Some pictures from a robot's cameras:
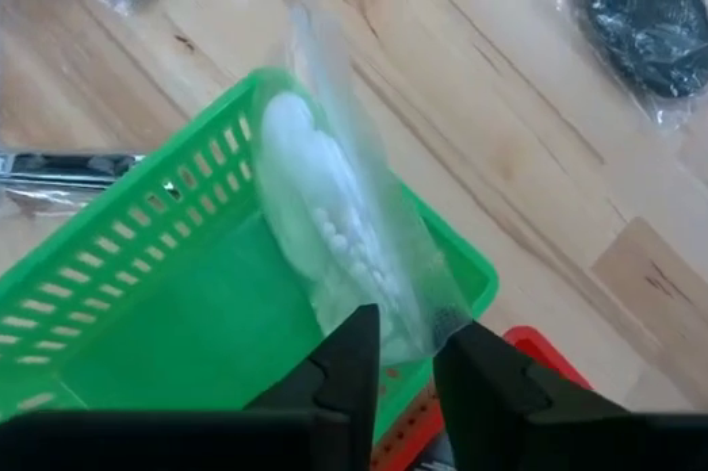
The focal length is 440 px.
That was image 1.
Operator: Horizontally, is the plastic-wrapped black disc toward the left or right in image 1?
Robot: Right
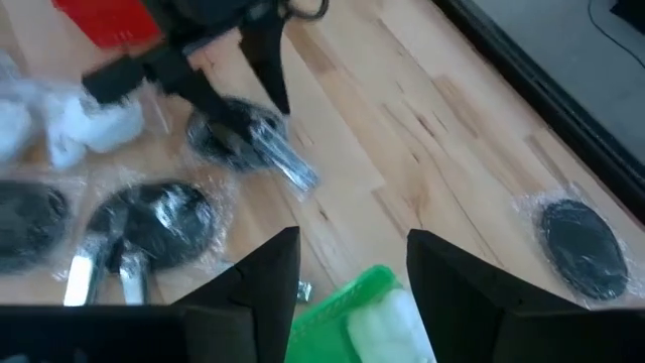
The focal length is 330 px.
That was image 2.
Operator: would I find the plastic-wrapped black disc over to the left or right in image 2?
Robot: Left
